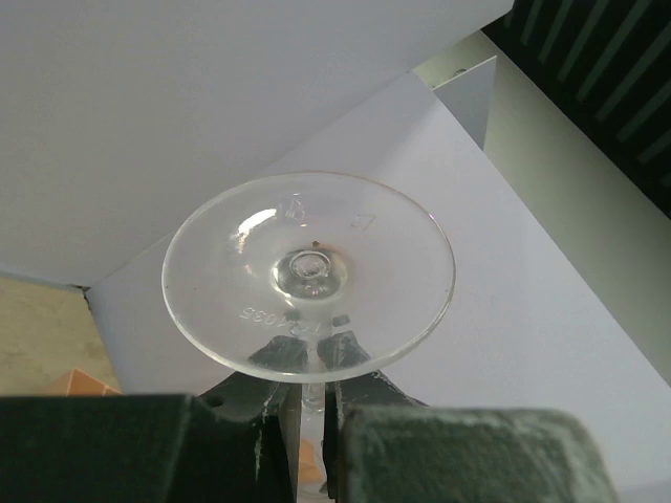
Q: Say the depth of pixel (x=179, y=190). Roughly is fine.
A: 0.86 meters
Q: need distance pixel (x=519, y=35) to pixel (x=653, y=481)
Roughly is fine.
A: 2.31 meters
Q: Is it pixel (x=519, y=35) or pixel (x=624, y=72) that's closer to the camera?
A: pixel (x=624, y=72)
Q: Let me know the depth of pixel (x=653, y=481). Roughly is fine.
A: 0.70 meters
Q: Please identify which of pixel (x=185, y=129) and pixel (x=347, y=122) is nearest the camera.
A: pixel (x=185, y=129)
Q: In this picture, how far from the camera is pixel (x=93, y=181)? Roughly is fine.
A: 0.71 meters
